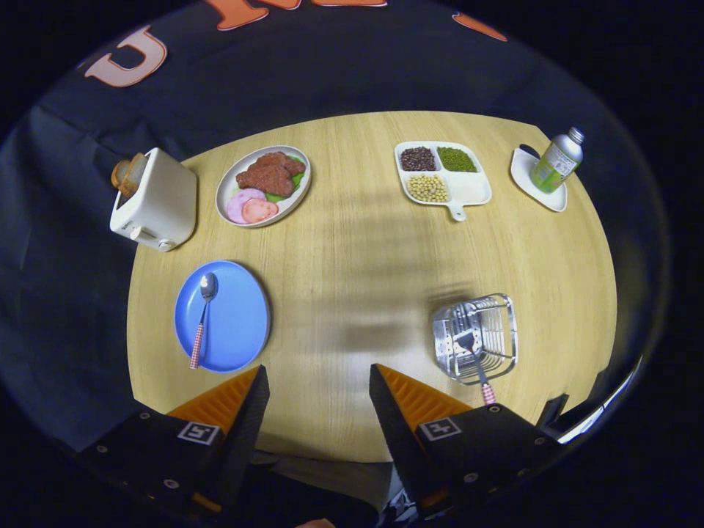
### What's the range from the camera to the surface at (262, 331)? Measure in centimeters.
32.4 cm

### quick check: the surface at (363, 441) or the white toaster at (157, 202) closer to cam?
The surface at (363, 441)

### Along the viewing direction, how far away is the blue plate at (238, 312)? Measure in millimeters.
346 mm

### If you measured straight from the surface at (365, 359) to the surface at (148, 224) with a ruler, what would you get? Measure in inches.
17.8 in

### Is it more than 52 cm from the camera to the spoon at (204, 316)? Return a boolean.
False

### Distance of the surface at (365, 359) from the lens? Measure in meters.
0.306 m

